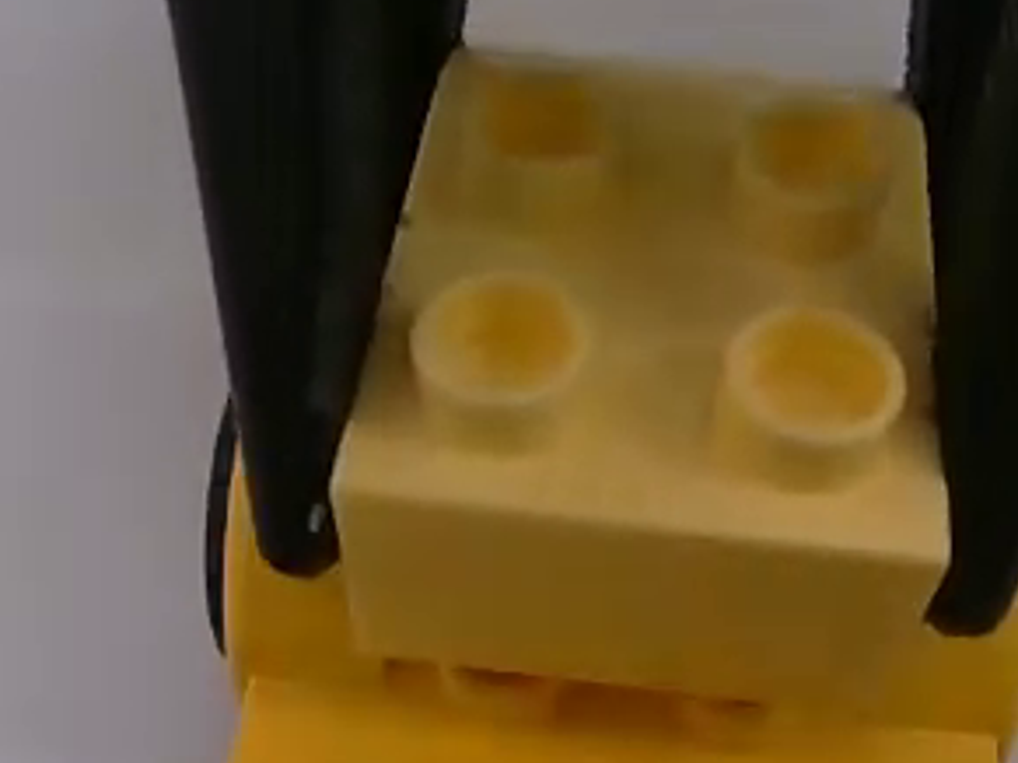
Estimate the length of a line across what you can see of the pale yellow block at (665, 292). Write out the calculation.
Real size ~ 3.8 cm
Edge pixels: (623, 680), (689, 71)
Apparent size = sqrt((689 - 623)**2 + (680 - 71)**2) = 613 px
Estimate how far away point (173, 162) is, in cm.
15.4
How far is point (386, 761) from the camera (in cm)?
8.8
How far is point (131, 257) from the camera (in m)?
0.144
